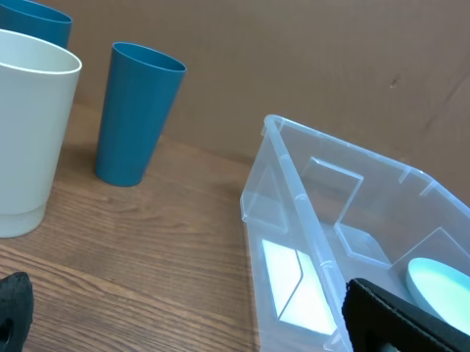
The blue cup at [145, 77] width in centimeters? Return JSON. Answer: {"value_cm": 7.3}
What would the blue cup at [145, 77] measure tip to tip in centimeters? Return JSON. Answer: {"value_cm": 18.0}
